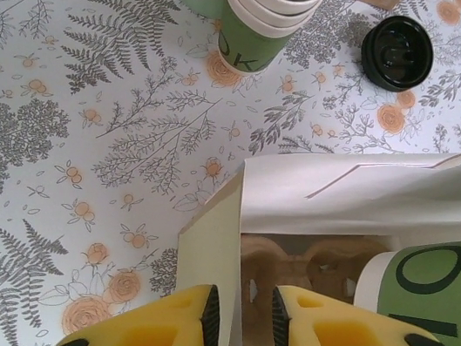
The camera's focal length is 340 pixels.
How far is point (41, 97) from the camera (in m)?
0.333
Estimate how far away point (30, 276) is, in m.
0.298
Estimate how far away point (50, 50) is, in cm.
34.6
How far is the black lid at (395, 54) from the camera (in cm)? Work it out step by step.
Actual span ≈ 9.2 cm
Edge pixels: (365, 70), (429, 38)
Apparent span = √((429 - 365)² + (70 - 38)²) = 72 px
Distance from the camera = focal length × actual span / apparent span = 340 × 9.2 / 72 = 43.4 cm
